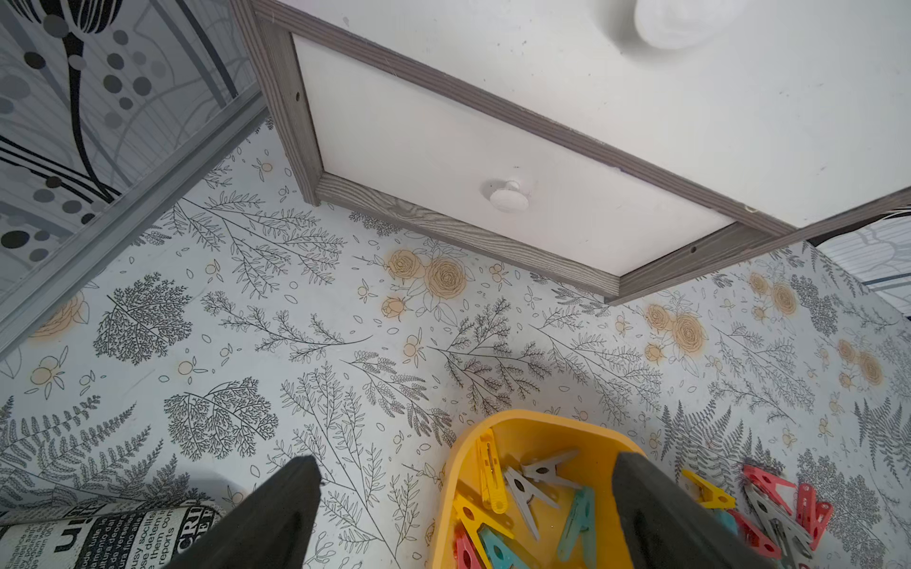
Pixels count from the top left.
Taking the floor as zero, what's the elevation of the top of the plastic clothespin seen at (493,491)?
0.7 inches
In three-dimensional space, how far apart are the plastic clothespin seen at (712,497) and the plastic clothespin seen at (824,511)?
5.7 inches
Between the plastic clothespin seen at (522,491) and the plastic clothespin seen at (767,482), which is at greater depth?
the plastic clothespin seen at (767,482)
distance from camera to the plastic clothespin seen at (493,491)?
9.8 inches
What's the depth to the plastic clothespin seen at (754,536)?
12.0 inches
